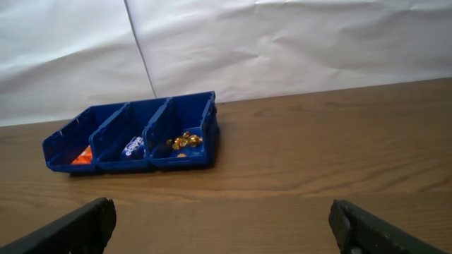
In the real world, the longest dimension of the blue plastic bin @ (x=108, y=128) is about 0.317m.
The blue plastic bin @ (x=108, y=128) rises 0.082m from the table.
